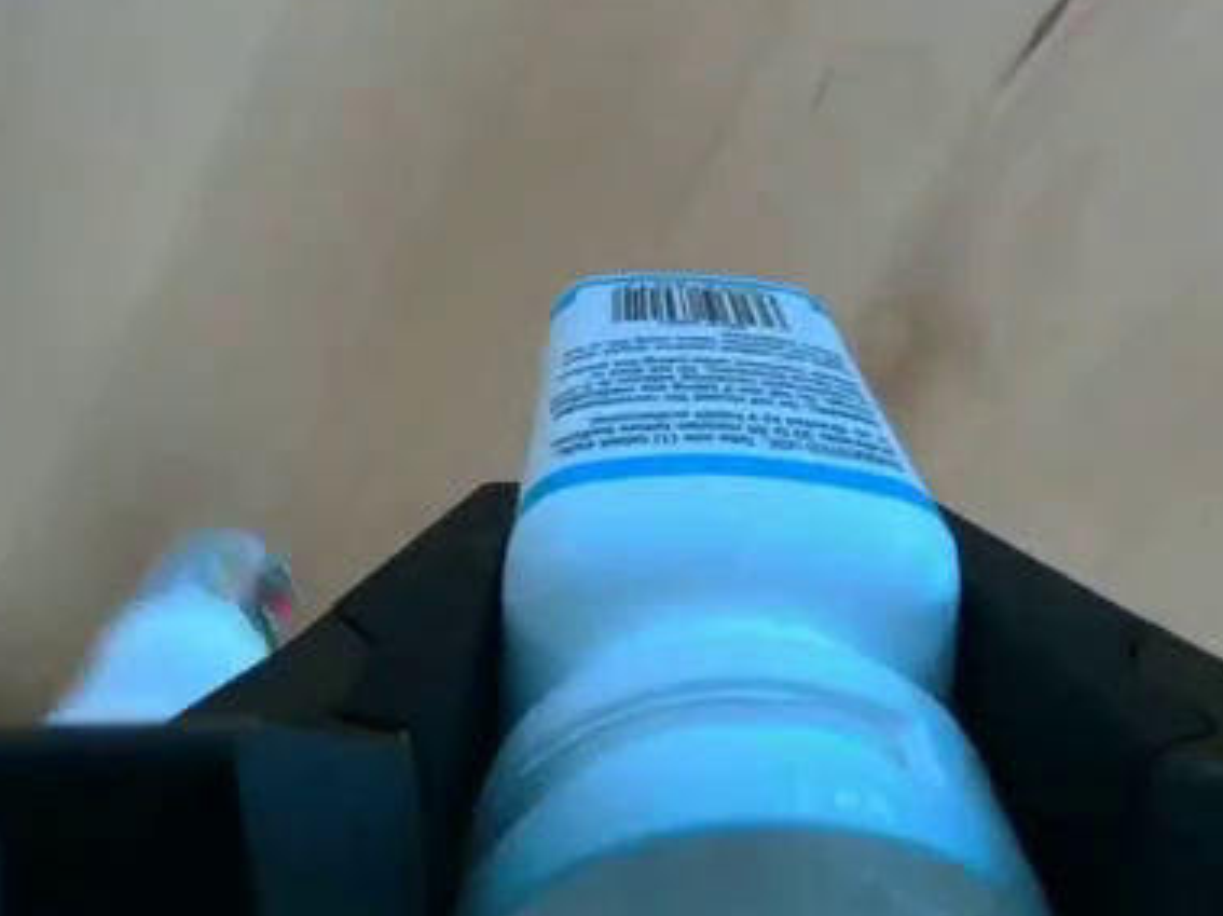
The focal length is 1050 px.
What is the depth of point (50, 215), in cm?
21.5
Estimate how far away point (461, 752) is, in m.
0.076
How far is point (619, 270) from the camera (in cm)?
23.4
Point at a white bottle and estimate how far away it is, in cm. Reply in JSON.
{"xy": [736, 794], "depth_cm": 6.6}
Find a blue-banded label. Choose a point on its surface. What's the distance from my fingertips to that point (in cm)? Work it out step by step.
Where the fingertips would meet: at (706, 552), depth ≈ 11.0 cm
Blue-banded label: at (706, 386), depth ≈ 10.6 cm
Forward = object depth - fingertip depth = 10.6 - 11.0 = -0.4 cm
Right of the fingertips ≈ 0.0 cm
Down from the fingertips ≈ -1.7 cm
Total distance = √(forward² + right² + down²) = √((-0.4)² + 0.0² + (-1.7)²) = 1.7 cm
